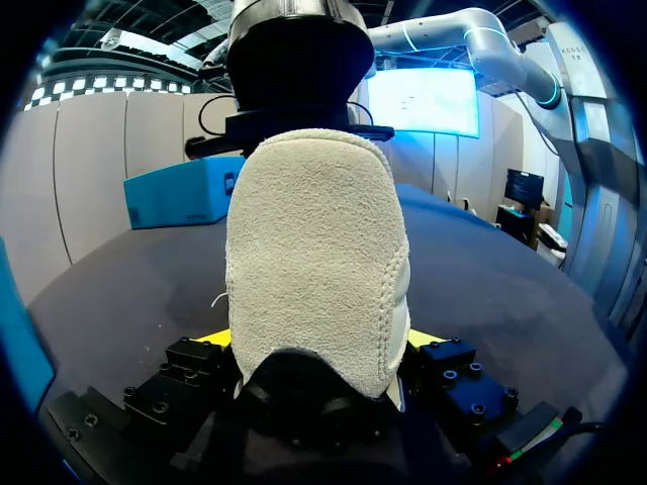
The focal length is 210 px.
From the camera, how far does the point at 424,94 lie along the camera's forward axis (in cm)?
136.2

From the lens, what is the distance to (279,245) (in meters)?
0.072

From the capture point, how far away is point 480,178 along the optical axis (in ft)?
5.802

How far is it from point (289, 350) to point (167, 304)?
173 millimetres

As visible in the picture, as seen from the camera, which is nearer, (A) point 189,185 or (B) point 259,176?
(B) point 259,176

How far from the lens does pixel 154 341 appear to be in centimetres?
12.1

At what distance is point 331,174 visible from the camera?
2.74 inches

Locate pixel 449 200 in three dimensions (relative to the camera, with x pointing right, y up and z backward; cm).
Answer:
(132.0, 48.4, -189.1)

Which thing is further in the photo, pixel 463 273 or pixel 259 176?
pixel 463 273

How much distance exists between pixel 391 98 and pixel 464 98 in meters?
0.695

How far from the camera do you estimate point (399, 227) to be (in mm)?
74

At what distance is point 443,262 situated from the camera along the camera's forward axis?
0.241 m

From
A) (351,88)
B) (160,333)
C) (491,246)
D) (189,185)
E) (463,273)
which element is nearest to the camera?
(351,88)

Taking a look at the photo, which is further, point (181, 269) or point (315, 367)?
point (181, 269)

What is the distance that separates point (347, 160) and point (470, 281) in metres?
0.215

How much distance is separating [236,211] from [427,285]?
19.2 cm

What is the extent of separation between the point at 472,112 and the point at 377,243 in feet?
6.503

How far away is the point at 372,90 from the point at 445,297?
2.197m

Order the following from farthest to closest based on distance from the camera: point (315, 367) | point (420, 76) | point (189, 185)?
point (420, 76) > point (189, 185) > point (315, 367)

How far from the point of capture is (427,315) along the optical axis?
0.513 feet

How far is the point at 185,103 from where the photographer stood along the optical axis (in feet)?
5.493

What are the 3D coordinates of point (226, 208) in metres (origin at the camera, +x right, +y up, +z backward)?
(-0.225, 0.092, -0.469)

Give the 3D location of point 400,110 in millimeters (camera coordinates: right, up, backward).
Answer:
(725, 1250, -1568)
